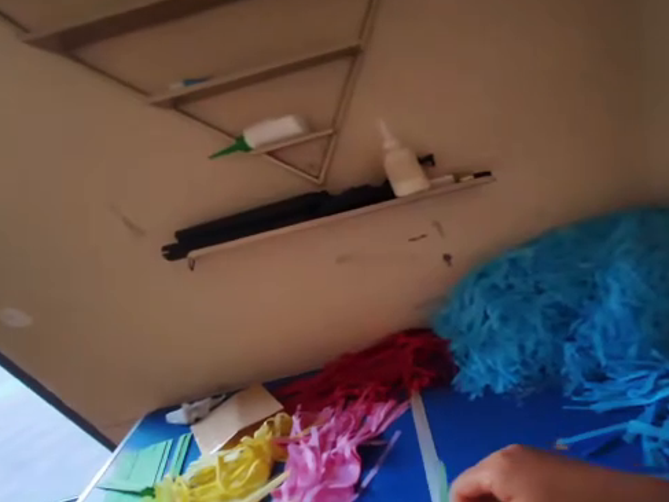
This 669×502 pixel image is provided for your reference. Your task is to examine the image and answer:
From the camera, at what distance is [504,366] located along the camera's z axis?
646 mm

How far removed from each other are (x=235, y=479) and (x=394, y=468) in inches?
9.81

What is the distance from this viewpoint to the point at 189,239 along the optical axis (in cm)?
79.9

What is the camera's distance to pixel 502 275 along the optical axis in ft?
2.325

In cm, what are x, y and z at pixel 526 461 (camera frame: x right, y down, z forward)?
(11.8, 17.5, 23.4)

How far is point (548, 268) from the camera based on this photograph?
0.673 metres

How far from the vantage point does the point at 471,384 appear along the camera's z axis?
67.3 cm

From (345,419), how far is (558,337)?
40.9 centimetres

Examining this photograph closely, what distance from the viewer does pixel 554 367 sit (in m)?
0.620

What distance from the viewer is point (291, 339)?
1104mm

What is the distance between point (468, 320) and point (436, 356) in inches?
4.20

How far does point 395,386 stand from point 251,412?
0.279 metres

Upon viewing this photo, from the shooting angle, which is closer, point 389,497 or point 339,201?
point 389,497

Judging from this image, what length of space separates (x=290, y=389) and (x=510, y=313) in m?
0.472

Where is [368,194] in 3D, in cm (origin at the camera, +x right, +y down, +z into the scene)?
(6.0, -12.0, 73.7)

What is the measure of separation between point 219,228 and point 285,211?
4.75 inches

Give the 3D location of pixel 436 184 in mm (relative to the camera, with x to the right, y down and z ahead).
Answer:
(175, -149, 747)

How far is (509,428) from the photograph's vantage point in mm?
552

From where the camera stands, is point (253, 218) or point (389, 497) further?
point (253, 218)

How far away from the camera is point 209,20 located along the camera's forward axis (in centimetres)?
73.2
